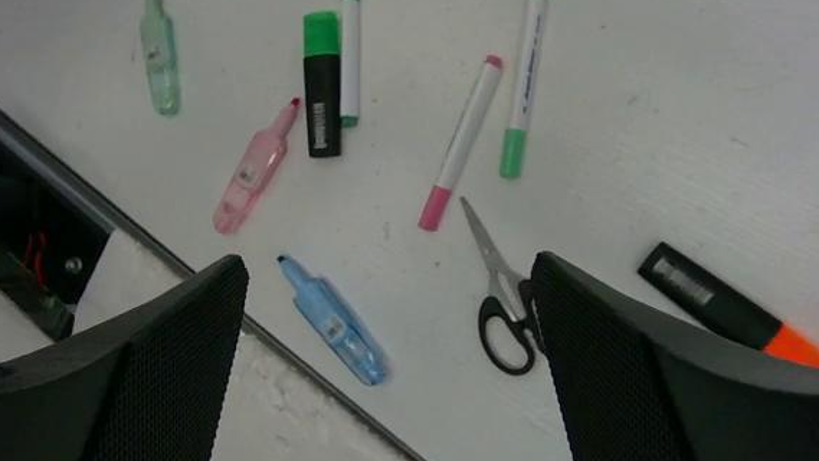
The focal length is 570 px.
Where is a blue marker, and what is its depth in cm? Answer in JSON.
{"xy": [331, 320], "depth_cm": 39.0}
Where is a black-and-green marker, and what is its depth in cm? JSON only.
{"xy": [321, 82], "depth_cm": 40.3}
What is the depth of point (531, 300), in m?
0.353
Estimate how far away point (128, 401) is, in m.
0.081
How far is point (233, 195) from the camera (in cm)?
43.0
